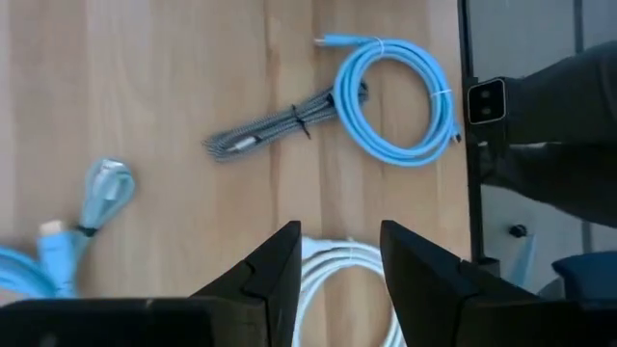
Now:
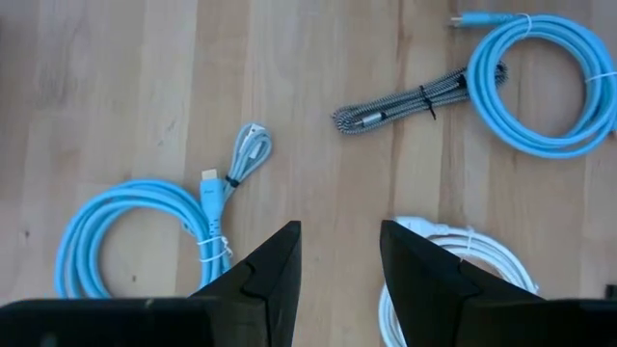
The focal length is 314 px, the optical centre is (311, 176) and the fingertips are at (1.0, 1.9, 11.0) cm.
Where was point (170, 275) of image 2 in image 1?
out of view
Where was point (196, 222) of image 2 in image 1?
[36, 290]
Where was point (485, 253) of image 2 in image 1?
[367, 261]
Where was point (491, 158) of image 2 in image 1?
[362, 171]
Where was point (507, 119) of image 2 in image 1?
[371, 134]
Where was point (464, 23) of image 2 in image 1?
[327, 44]
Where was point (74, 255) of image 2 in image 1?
out of view
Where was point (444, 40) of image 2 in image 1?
[311, 60]
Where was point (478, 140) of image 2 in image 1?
[350, 155]
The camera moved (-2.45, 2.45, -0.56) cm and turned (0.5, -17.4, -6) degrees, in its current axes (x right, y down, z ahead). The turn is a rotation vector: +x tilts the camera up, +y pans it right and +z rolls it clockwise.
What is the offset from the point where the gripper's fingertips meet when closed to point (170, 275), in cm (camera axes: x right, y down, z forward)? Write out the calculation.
Match in image 1: out of view, so can't triangulate
Estimated depth ≈ 27.9 cm
Right of the camera ≈ -12.7 cm
Down from the camera ≈ 8.9 cm
Offset = (right, down, depth) - fingertips = (-12.7, 8.9, 27.9) - (1.0, 1.9, 11.0) = (-13.7, 7.0, 16.9) cm
If I closed now, would that point be between the fingertips? no
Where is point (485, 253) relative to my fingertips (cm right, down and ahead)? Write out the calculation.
Match in image 1: (367, 261)
Lens distortion: small
With the camera's turn undone = (367, 261) rotated by (-0.5, 17.4, 6) degrees = (464, 284)
Shift in y = 284 - 253 = 31 px
Pixels from centre = 284 - 176 = 108 px
Depth = (focal length × move down - pixels from centre × move ahead) / shift = (314 × 2.45 - 108 × (-0.56)) / 31 = (769.3 - (-60.48)) / 31 = 829.78 / 31 = 26.8 cm
Right of the camera ≈ 15.1 cm
Down from the camera ≈ 6.7 cm
Offset = (right, down, depth) - fingertips = (15.1, 6.7, 26.8) - (1.0, 1.9, 11.0) = (14.1, 4.8, 15.8) cm
If I closed now, would that point be between the fingertips? no
